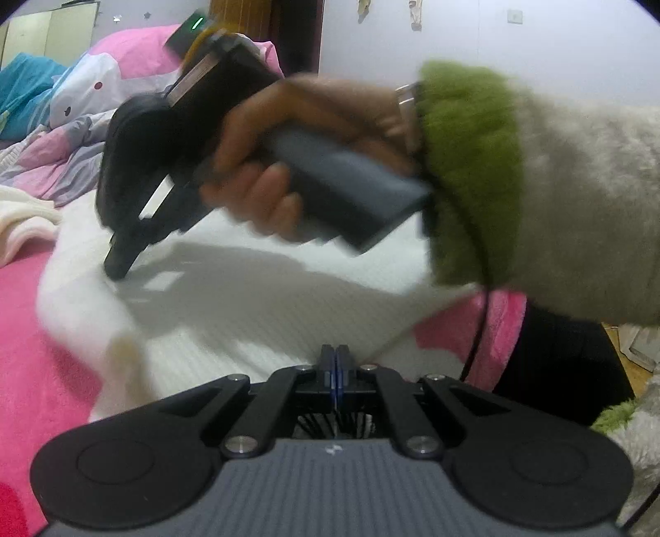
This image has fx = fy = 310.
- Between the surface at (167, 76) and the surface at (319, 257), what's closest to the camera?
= surface at (319, 257)
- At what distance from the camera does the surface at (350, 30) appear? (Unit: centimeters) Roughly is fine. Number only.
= 158
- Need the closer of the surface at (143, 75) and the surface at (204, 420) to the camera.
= surface at (204, 420)
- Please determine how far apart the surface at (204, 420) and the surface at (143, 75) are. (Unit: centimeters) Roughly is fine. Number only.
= 83
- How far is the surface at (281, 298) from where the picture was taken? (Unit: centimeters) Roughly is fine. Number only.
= 19
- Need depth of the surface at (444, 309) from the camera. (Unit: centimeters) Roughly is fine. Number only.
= 21
